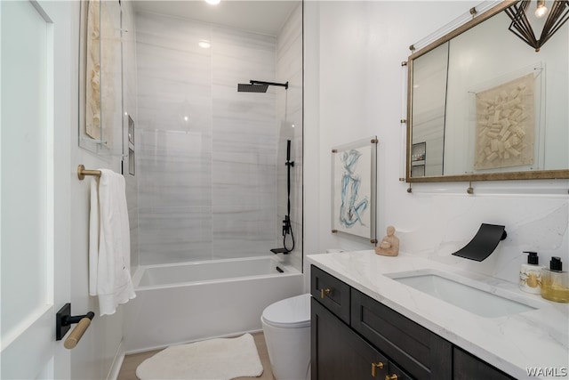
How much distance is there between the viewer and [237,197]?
3191 mm

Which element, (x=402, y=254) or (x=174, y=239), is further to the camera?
(x=174, y=239)

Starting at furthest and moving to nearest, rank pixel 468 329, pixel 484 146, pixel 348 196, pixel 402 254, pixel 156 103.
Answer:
1. pixel 156 103
2. pixel 348 196
3. pixel 402 254
4. pixel 484 146
5. pixel 468 329

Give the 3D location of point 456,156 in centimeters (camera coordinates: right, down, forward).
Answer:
(84, -17, 136)

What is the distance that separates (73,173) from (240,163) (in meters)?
2.21

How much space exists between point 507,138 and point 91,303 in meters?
1.94

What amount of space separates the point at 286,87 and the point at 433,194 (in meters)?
1.98

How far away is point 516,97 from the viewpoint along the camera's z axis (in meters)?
1.11

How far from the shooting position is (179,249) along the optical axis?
2.96 m

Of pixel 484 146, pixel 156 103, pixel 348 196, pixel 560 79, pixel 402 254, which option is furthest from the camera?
pixel 156 103

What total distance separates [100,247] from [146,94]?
2160 millimetres

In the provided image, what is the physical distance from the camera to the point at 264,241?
329 cm

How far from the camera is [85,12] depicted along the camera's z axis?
45.7 inches

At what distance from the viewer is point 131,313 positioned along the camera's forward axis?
6.98 ft

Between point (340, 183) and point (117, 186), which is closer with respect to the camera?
point (117, 186)

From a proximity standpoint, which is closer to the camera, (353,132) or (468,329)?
(468,329)

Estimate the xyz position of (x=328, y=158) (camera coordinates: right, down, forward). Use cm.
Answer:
(36, -25, 226)

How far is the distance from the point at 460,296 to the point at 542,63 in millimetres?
957

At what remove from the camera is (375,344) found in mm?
1009

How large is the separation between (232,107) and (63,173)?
2.59m

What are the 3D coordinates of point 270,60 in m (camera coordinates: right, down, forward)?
(-0.16, -1.53, 3.27)

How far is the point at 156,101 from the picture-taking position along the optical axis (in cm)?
287

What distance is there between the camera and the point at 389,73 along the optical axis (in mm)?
1831
